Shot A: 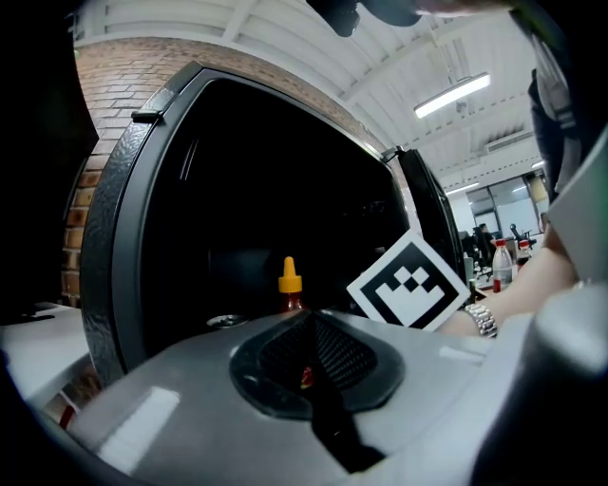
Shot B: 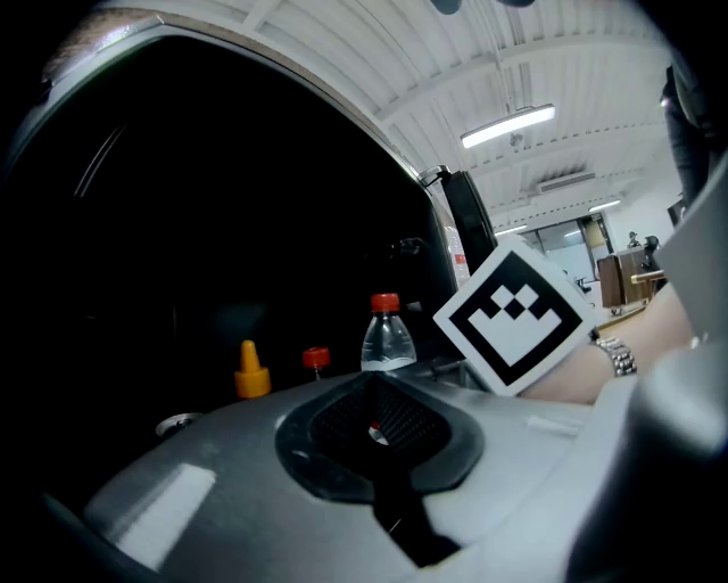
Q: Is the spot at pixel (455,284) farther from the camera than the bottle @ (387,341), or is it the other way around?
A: spot at pixel (455,284)
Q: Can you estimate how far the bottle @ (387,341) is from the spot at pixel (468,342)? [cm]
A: 9.8
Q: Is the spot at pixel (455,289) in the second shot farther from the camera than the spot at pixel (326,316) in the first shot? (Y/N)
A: Y
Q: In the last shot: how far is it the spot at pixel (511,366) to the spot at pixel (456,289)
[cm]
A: 15.6
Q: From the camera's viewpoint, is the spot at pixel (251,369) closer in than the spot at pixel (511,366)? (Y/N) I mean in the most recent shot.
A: N
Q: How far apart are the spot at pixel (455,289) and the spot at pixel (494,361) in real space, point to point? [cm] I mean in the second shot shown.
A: 15.1
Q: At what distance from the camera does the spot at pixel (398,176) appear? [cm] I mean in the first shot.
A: 176.5
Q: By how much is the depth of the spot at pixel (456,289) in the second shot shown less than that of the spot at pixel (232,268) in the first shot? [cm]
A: 12.0
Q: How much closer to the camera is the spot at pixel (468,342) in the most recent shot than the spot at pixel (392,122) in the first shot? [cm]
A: 165.8
